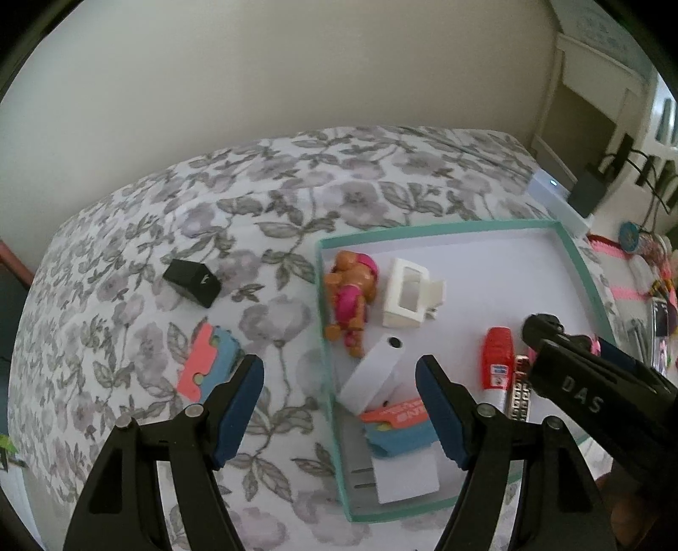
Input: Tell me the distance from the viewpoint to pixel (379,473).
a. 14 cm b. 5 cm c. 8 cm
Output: a
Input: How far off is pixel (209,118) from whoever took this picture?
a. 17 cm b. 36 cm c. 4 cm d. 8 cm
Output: b
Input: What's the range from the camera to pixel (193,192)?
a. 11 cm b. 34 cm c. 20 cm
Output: b
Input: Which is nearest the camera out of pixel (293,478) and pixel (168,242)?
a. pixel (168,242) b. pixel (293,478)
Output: b
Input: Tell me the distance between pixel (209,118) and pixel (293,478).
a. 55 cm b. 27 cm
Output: a
